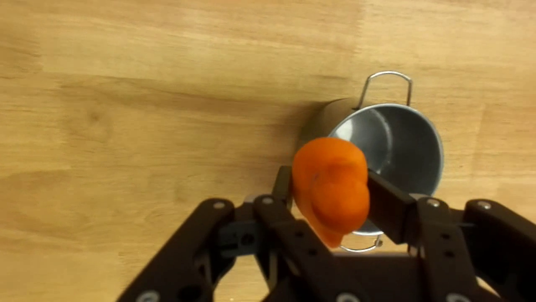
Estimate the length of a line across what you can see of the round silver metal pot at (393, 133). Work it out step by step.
Physical span ≈ 8.9 cm
Opposite edges: (330, 103), (442, 147)
Apparent span = √((442 - 330)² + (147 - 103)²) = 120 px
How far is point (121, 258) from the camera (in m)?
0.281
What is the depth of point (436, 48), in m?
0.262
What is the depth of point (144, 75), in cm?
24.0
